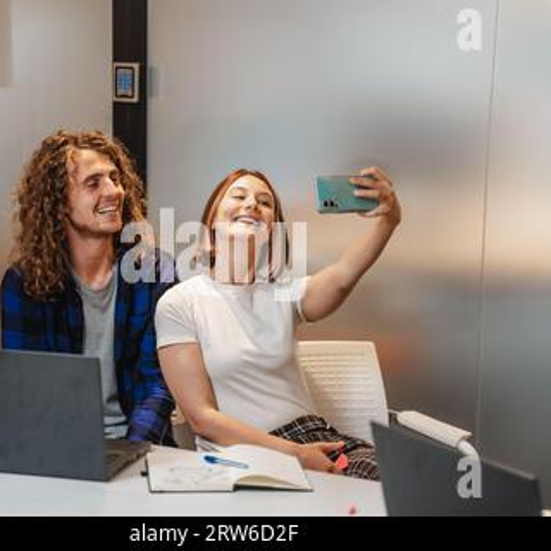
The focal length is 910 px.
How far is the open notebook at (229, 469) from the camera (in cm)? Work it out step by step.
Opposite edges: (146, 469), (302, 467)
Actual span ≈ 26.7 cm
Span in pixels = √((302 − 146)² + (469 − 467)²) = 156 px
Distance = focal length × actual span ÷ span in pixels = 910 × 26.7 ÷ 156 = 155.8 cm
